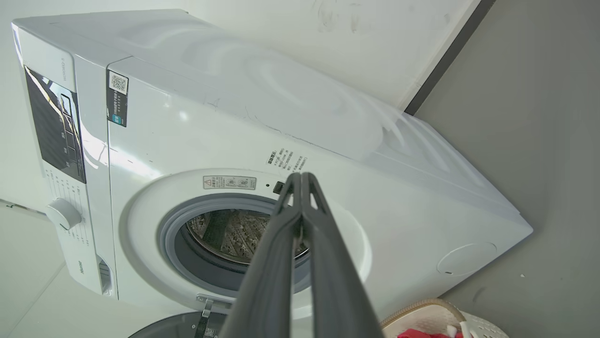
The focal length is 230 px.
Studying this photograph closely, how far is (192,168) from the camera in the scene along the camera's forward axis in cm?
32.5

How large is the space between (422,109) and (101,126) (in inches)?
38.36

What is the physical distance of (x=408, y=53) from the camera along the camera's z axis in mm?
813

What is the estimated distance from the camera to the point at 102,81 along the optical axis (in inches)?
10.25

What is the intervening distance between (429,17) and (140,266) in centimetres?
107.9

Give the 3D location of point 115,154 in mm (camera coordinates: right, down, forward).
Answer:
(-259, -18, 316)

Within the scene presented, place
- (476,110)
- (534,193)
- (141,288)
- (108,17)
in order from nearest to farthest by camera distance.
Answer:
(108,17)
(534,193)
(141,288)
(476,110)

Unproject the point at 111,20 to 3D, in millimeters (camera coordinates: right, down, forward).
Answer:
(-301, -234, 351)

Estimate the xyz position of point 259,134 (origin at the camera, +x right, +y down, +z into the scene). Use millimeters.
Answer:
(-51, -42, 296)

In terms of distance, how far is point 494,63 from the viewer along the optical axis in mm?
631

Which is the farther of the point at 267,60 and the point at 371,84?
the point at 371,84

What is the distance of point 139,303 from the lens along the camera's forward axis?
1.860 ft

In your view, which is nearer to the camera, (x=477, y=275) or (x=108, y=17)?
(x=108, y=17)

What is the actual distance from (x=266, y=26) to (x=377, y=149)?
65.4 centimetres

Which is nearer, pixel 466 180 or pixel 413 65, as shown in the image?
pixel 466 180

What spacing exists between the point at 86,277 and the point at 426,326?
801 mm

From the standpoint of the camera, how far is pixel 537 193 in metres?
0.439

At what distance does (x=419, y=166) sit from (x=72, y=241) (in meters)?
0.705

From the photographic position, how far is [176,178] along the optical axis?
0.356 metres

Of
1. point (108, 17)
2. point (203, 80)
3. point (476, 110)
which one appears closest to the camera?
point (203, 80)

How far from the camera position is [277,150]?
1.015 feet

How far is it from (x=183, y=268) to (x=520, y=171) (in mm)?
770

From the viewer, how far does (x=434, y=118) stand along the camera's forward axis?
80.1 cm
